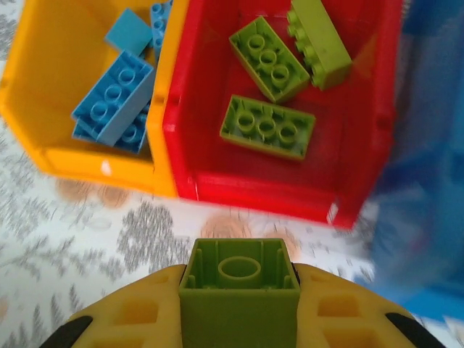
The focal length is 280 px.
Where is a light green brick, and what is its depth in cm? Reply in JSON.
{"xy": [274, 130], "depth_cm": 20.5}
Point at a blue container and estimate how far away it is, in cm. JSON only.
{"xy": [417, 246], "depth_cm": 10.8}
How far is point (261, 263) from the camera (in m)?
0.09
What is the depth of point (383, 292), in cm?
14.0
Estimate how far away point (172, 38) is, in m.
0.17
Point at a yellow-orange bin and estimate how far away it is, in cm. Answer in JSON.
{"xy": [60, 54], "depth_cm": 21.7}
